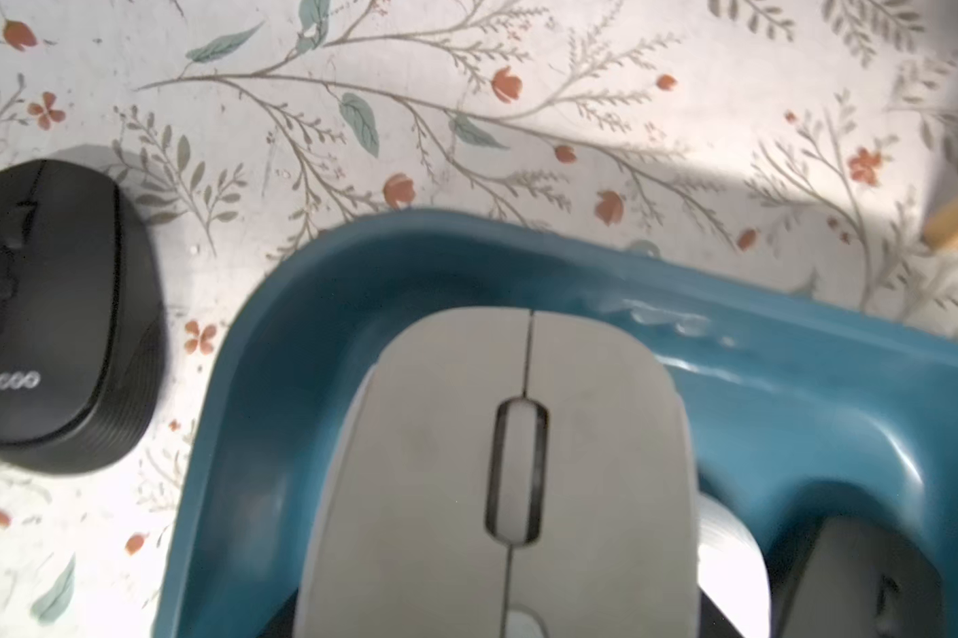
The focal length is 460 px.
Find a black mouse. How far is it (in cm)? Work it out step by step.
Position in the image: (51, 298)
Endpoints: (50, 160), (50, 472)
Apparent span = 472 − 160 = 312 px
Real span ≈ 9.5 cm
Depth = focal length × real span / apparent span = 460 × 9.5 / 312 = 14.0 cm
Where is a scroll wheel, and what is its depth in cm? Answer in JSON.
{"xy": [513, 511], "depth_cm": 6.7}
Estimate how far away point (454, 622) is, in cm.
6.4
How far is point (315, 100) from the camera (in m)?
0.166
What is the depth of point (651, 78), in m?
0.168
